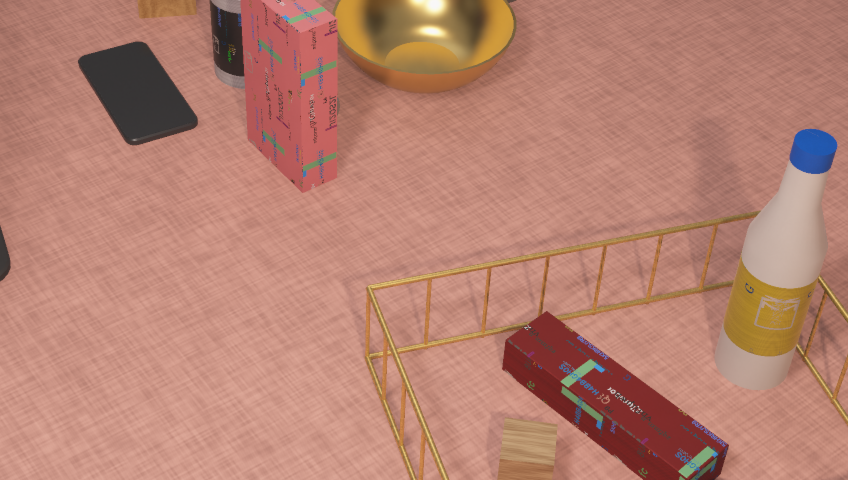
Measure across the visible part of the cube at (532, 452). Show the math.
Physical size ≈ 3.9 cm
Edge pixels: (501, 448), (554, 455)
Size in the image = √((554 - 501)² + (455 - 448)²) = 53 px
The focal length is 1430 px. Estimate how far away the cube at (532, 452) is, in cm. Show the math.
Distance from the camera = focal length × physical size / size in the image = 1430 × 3.9 / 53 = 105.2 cm
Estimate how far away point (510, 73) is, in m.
1.45
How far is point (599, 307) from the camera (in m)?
1.20
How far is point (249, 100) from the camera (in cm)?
131.1
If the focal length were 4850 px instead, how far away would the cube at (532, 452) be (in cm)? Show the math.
Distance from the camera = focal length × physical size / size in the image = 4850 × 3.9 / 53 = 356.9 cm
